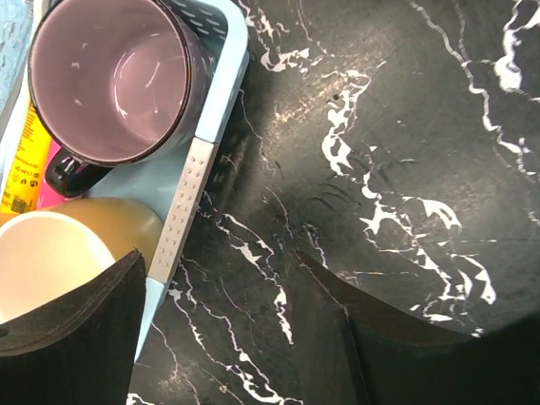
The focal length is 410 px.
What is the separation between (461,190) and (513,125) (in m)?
0.047

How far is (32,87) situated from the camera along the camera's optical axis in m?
0.201

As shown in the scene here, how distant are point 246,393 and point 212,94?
226 mm

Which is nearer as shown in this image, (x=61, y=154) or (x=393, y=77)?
(x=61, y=154)

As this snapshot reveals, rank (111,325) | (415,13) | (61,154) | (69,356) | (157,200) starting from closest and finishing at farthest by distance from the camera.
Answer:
1. (69,356)
2. (111,325)
3. (61,154)
4. (415,13)
5. (157,200)

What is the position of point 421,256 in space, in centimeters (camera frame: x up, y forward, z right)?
(-3.5, 28.0, 9.7)

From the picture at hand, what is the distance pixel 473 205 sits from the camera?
27.2 cm

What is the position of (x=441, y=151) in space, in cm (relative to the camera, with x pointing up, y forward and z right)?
(3.2, 26.9, 10.5)

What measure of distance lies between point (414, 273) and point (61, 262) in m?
0.217

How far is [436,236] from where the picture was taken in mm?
277

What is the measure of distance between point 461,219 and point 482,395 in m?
0.247

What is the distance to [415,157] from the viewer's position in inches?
10.69

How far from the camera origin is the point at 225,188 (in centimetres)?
28.9

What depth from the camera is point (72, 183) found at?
0.740 feet

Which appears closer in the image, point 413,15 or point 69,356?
point 69,356

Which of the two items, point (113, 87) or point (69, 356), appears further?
point (113, 87)

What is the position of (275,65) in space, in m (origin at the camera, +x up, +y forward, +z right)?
(0.090, 0.273, 0.003)

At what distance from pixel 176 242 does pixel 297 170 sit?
106mm

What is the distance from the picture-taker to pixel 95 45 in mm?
229

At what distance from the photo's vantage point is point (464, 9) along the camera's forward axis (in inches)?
10.10

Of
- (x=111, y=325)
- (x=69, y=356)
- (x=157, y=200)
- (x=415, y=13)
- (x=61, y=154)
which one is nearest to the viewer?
(x=69, y=356)

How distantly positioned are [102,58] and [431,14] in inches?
7.89

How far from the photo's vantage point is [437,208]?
10.81 inches
